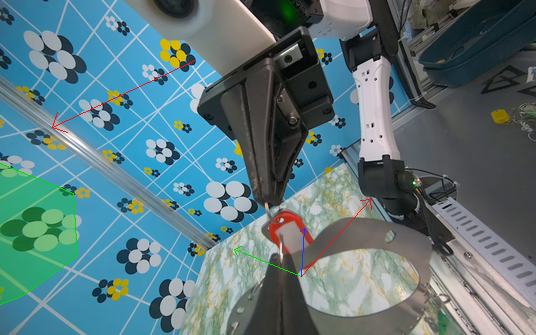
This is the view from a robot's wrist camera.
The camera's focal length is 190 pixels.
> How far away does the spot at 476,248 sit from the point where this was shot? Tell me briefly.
About 30.5 cm from the camera.
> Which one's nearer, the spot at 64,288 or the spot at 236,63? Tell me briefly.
The spot at 236,63, by the look of it.
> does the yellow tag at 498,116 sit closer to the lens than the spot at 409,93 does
Yes.
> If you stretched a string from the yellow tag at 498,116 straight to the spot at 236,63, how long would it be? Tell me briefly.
I get 60.0 cm.
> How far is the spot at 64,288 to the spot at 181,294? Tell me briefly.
Straight line: 32.8 cm.
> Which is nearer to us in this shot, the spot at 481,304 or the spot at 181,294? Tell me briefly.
The spot at 481,304 is nearer.
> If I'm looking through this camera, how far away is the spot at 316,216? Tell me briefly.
Its depth is about 58.2 cm.
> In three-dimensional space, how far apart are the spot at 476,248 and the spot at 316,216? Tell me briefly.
About 34.7 cm, straight-line.
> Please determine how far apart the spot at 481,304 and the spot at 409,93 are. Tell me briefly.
I'd say 54.9 cm.
